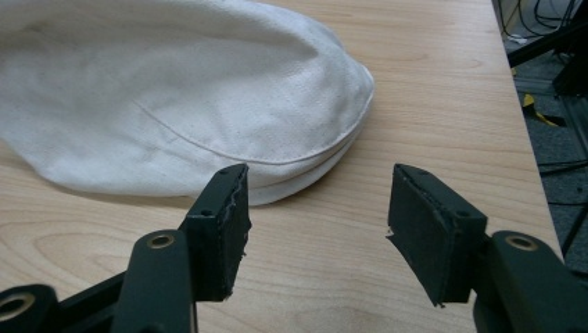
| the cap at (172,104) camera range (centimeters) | 16.4 |
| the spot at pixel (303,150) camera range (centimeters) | 15.6 |
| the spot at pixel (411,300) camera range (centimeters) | 13.7 |
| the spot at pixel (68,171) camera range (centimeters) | 17.6 |
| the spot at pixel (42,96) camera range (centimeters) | 16.9 |
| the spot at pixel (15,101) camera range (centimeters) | 17.1 |
